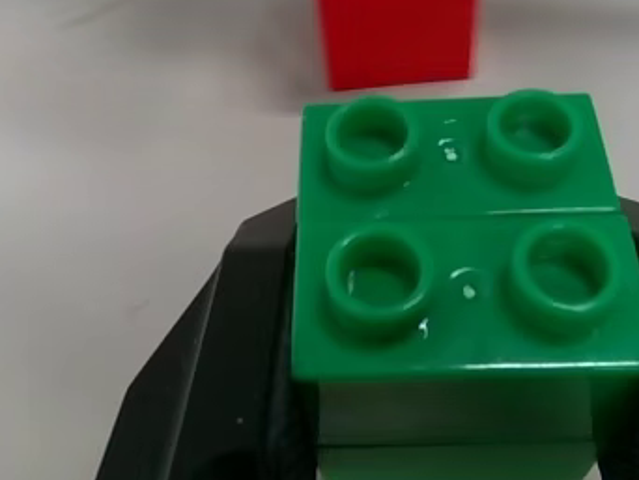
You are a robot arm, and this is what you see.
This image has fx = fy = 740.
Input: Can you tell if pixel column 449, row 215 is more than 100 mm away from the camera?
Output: No.
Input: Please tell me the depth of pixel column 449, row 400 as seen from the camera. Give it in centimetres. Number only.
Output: 6.7
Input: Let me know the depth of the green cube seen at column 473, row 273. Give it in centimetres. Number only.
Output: 6.8
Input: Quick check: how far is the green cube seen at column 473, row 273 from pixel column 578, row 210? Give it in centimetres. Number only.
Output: 1.3
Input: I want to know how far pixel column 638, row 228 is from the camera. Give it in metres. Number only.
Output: 0.077
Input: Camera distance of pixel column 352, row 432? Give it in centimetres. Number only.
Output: 7.3
